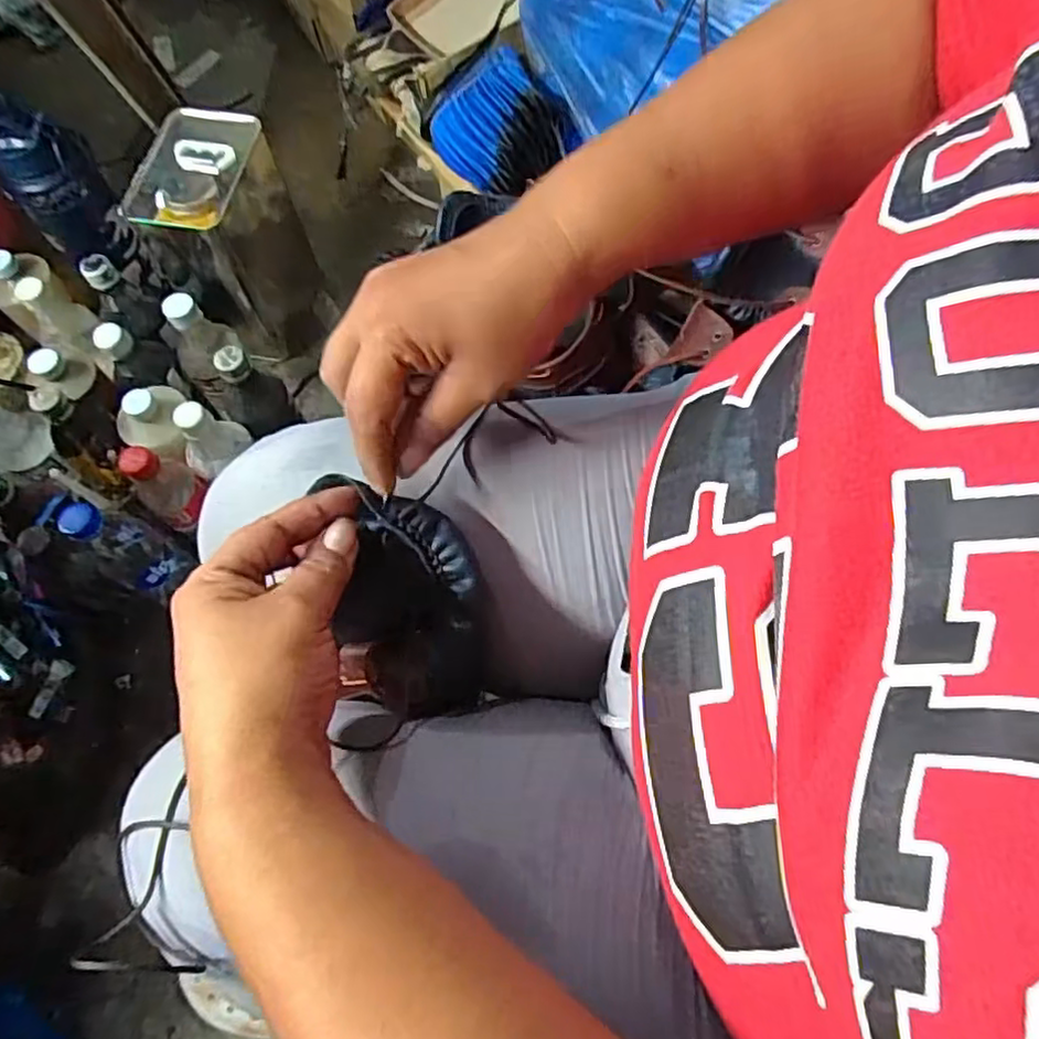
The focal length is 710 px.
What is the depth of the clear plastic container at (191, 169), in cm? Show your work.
Edge pixels: (220, 110), (164, 226)
True size ≈ 13.4 cm
Apparent size = √((220 − 164)² + (226 − 110)²) = 129 px
Depth = focal length × true size / apparent size = 710 × 13.4 / 129 = 73.8 cm
